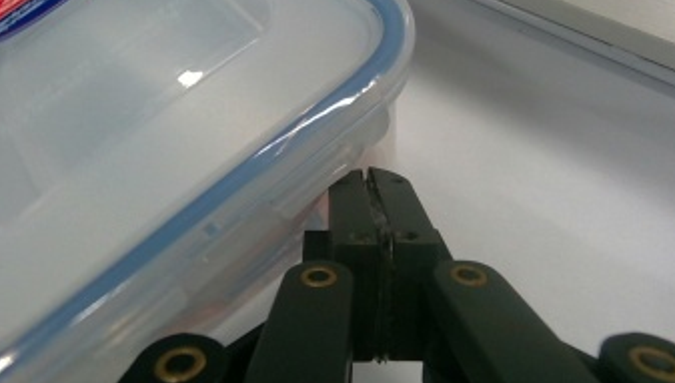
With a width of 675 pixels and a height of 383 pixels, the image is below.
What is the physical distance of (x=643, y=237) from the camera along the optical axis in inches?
5.16

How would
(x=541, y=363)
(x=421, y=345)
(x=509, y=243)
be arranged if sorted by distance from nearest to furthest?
(x=541, y=363)
(x=421, y=345)
(x=509, y=243)

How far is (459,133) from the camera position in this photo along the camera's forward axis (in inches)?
6.07

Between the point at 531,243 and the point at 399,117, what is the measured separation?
0.062 metres

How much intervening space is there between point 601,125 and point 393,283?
0.110 meters

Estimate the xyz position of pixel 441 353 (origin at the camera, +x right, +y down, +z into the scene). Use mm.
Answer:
(17, 26, 72)

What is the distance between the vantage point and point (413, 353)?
0.079m

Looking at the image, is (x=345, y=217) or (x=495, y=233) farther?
(x=495, y=233)

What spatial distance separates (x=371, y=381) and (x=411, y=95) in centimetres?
10.0

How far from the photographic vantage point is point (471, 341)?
59mm

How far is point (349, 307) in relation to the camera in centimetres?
6.5

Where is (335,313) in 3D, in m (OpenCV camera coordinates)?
(0.000, 0.018, 0.064)

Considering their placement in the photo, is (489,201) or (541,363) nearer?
(541,363)

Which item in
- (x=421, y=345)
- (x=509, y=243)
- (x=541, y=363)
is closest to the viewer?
(x=541, y=363)

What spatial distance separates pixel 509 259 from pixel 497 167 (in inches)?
1.23

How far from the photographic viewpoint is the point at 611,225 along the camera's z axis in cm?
13.4

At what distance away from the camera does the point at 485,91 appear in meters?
0.159

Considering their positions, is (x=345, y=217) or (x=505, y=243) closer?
(x=345, y=217)

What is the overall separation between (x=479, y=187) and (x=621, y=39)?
69 millimetres

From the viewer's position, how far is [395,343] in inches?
3.12

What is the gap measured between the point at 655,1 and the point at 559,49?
0.101 ft

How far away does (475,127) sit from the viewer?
0.505 ft

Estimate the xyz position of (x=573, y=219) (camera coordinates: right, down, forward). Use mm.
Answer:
(73, 9, 137)
